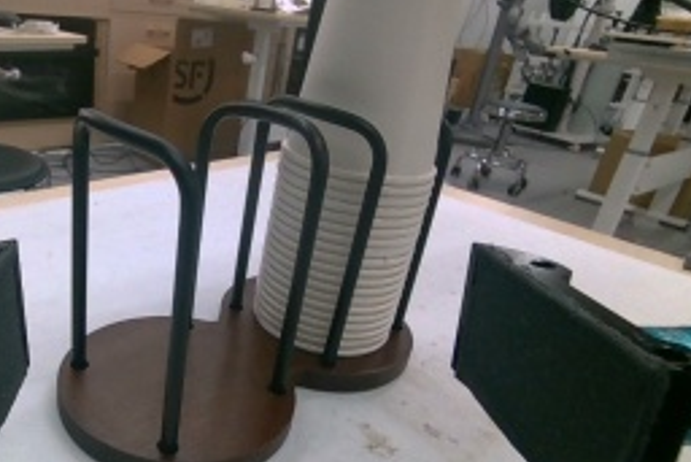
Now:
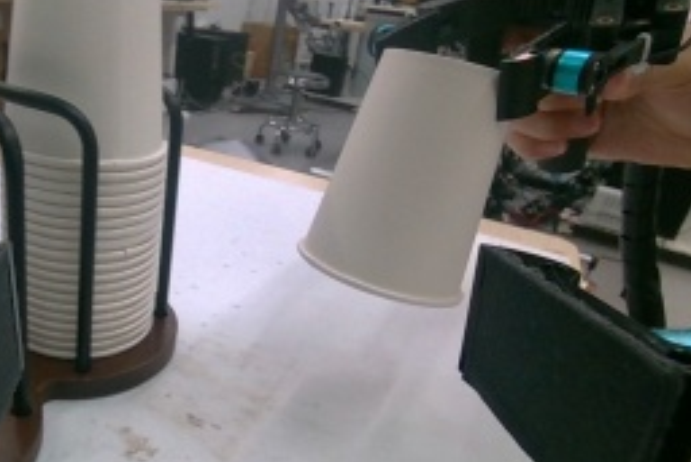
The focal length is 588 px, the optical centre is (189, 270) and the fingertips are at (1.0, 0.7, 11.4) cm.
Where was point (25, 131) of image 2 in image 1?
[329, 143]
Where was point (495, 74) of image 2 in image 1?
out of view
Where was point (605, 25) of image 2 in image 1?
out of view
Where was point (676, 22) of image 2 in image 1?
out of view
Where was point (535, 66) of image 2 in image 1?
out of view
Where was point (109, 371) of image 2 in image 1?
[350, 370]
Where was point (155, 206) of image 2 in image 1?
[417, 223]
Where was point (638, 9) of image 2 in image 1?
out of view
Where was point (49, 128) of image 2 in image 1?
[341, 142]
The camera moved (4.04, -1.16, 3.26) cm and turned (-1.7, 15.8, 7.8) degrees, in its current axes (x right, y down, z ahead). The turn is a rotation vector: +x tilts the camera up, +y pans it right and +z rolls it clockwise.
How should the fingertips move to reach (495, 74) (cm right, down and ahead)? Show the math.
In image 1: out of view, so can't triangulate
Depth by eye ≈ 22.1 cm
Right of the camera = (x − centre x) × depth ÷ focal length = (495 − 189) × 22.1 ÷ 588 = 11.5 cm
Down from the camera = (y − centre y) × depth ÷ focal length = (74 − 270) × 22.1 ÷ 588 = -7.4 cm
From the fingertips = (right, down, depth) − fingertips = (11.5, -7.4, 22.1) − (1.0, 0.7, 11.4) = (10.5, -8.1, 10.7) cm
Is that point where the fingertips would close? no
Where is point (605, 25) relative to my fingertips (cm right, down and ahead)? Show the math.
In image 1: out of view, so can't triangulate
Depth by eye ≈ 22.7 cm
Right of the camera ≈ 16.3 cm
Down from the camera ≈ -9.6 cm
From the fingertips = (right, down, depth) − fingertips = (16.3, -9.6, 22.7) − (1.0, 0.7, 11.4) = (15.3, -10.3, 11.3) cm
Is that point where the fingertips would close? no
